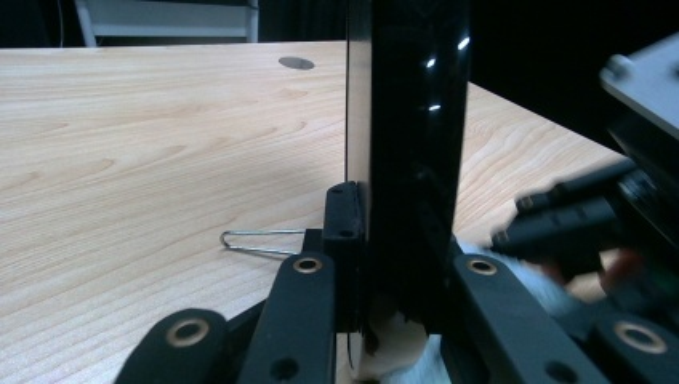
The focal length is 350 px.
Looking from the camera, how much further away is the point at (x=236, y=260) than the point at (x=535, y=250) in cm?
4.7cm
Looking from the camera, how much further away is the point at (x=68, y=197) than the point at (x=26, y=351) in cm?
6.8cm
Looking from the camera, how much further away is the point at (x=48, y=88) than the point at (x=181, y=220) in cm?
9.1cm
What's the camera depth reading for the point at (x=101, y=135) in cm?
26.6cm
